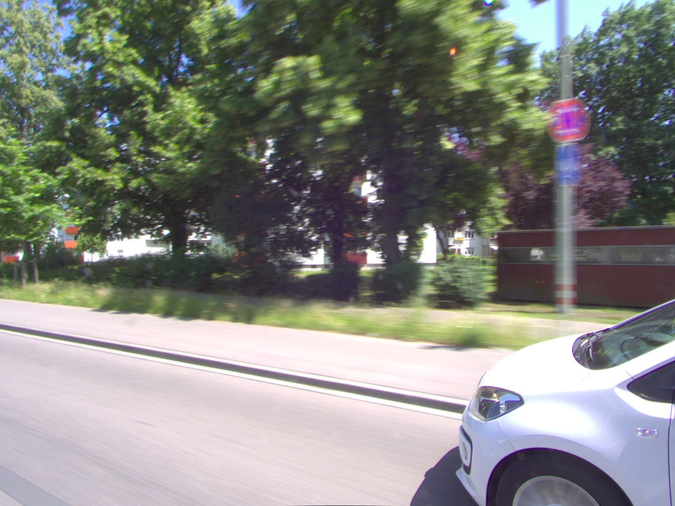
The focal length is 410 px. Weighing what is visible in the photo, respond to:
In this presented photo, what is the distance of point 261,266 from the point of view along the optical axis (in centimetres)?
1379

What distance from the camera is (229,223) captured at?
1492 centimetres

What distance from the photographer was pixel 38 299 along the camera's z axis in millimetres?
13918

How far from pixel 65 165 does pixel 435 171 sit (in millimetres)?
16710

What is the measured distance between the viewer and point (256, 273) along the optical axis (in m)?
14.4

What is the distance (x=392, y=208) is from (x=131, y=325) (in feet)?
27.9

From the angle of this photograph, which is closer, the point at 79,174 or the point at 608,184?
the point at 79,174

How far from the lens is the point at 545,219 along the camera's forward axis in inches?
836

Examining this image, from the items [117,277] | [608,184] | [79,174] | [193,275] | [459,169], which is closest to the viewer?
[459,169]

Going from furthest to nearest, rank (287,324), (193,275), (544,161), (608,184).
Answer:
(608,184) > (193,275) > (544,161) > (287,324)

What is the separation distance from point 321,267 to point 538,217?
2329 centimetres

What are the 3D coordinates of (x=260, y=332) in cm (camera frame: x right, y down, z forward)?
(-147, 147, 795)

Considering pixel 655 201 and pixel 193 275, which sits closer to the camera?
pixel 193 275

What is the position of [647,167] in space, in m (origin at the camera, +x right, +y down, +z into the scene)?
(28.06, -7.40, 37.57)

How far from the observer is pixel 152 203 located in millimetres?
20931

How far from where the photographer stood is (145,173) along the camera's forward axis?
19.0 metres

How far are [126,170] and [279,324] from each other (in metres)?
14.0

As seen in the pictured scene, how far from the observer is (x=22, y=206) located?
15369mm

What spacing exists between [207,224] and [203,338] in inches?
657

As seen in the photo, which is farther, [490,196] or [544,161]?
[490,196]

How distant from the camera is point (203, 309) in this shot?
391 inches

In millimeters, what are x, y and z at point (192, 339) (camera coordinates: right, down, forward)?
(-2620, 1501, 7453)

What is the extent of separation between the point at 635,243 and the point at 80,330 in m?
14.2
